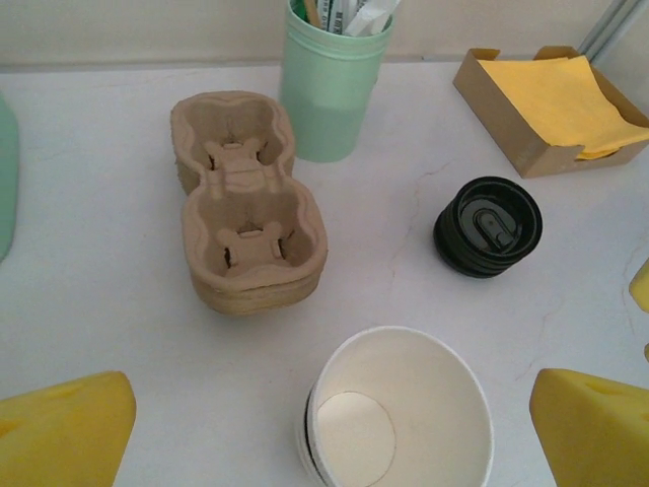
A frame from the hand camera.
Query: Order the spot at pixel 383,332 and the spot at pixel 4,135 by distance to the camera: which is closest?
Result: I'd say the spot at pixel 383,332.
Query: Order the spot at pixel 578,187 and the spot at pixel 369,216 by distance to the camera: which is closest?
Result: I'd say the spot at pixel 369,216.
Query: Order the spot at pixel 10,320 and the spot at pixel 457,251 by distance to the camera: which is closest?
Result: I'd say the spot at pixel 10,320.
Query: What distance is there between the spot at pixel 4,135 and the spot at pixel 10,320 in m?
Result: It's about 0.186 m.
